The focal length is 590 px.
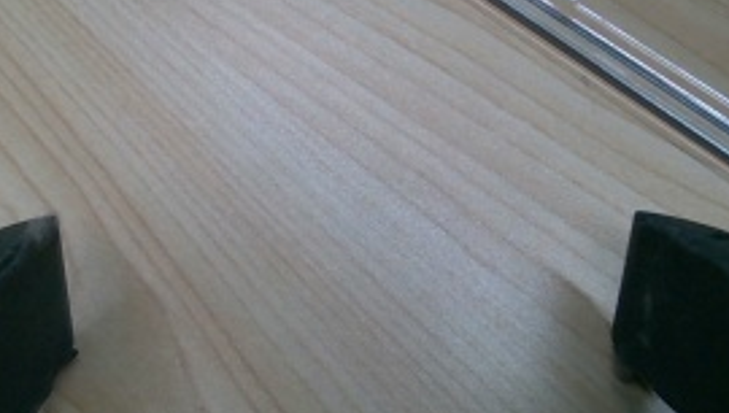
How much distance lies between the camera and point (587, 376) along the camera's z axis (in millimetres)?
102

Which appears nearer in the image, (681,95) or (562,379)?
(562,379)

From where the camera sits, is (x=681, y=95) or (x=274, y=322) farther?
(x=681, y=95)

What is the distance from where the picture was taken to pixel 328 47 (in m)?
0.126

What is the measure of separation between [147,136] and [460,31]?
71 mm

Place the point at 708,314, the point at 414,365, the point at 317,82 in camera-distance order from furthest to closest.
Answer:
the point at 317,82 > the point at 414,365 > the point at 708,314

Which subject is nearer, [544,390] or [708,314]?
[708,314]

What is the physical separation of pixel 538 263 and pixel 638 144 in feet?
0.114

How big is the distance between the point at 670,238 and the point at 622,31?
7.3 centimetres

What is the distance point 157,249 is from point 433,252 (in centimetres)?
4.9

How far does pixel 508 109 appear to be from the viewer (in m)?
0.124

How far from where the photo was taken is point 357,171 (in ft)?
0.372

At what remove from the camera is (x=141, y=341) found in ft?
0.311

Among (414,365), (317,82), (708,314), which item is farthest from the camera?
(317,82)

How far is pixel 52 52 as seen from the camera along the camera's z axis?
0.117 m

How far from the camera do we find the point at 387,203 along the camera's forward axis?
0.365ft

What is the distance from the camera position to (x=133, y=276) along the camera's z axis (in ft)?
0.326

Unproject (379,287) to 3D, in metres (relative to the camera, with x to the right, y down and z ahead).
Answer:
(0.002, 0.014, 0.104)

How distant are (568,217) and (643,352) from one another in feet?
0.106

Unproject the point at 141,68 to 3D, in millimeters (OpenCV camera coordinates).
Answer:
(-47, -29, 118)

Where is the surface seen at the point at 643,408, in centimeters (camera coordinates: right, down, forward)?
(4.4, 3.2, 10.1)

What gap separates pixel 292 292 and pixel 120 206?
1.43 inches

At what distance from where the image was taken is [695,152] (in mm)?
124
